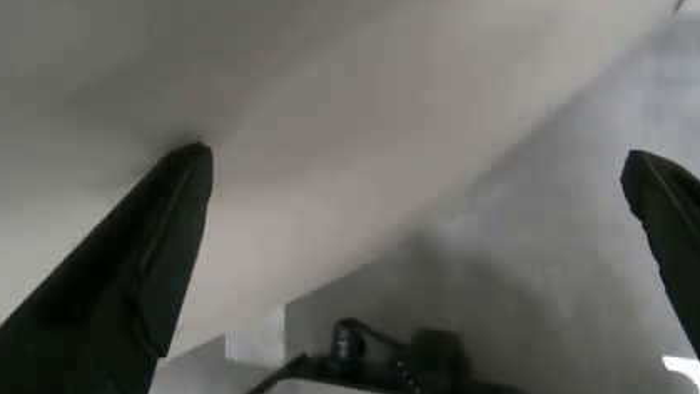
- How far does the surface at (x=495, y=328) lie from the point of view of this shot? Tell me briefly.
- The distance between the lens and the surface at (x=495, y=328) is 703 millimetres.
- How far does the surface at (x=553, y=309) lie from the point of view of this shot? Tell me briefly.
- The distance between the lens and the surface at (x=553, y=309) is 669 millimetres.
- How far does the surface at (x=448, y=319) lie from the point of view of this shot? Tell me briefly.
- The distance between the lens and the surface at (x=448, y=319) is 726 millimetres.
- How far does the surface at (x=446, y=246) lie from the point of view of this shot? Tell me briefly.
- The distance between the lens and the surface at (x=446, y=246) is 722 millimetres.
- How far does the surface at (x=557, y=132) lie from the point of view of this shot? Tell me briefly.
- The distance between the lens and the surface at (x=557, y=132) is 657 millimetres.
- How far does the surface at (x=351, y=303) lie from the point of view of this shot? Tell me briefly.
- The distance between the lens and the surface at (x=351, y=303) is 786 millimetres.
